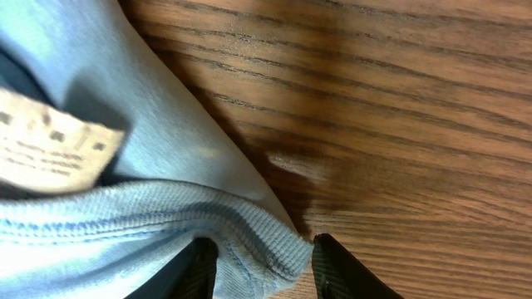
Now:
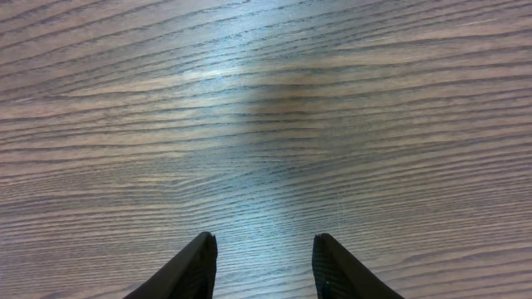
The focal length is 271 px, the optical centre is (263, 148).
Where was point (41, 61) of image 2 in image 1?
out of view
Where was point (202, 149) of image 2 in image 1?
[387, 156]
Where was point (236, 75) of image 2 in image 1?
out of view
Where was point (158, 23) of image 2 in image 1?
out of view
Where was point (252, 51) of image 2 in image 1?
out of view
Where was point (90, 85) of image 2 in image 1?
out of view
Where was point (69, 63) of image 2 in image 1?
out of view
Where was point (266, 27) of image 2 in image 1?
out of view
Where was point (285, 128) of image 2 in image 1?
out of view
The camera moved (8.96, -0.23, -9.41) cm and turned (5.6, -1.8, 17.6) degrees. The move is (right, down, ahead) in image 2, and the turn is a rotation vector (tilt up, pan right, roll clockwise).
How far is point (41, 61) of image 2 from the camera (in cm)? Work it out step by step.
In image 1: out of view, so can't triangulate
Depth ≈ 17.1 cm
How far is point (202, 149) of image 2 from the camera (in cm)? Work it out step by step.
In image 1: (387, 156)
Lens distortion: small
Without the rotation = (387, 156) rotated by (-5.6, 1.8, -17.6) degrees = (398, 143)
Disparity in x = 398 - 202 = 196 px
Pixels from centre = 398 - 263 = 135 px
Depth = (focal length · move right - pixels from centre · move ahead) / disparity = (271 · 8.96 - 135 · (-9.41)) / 196 = (2428.16 - (-1270.35)) / 196 = 3698.51 / 196 = 18.9 cm
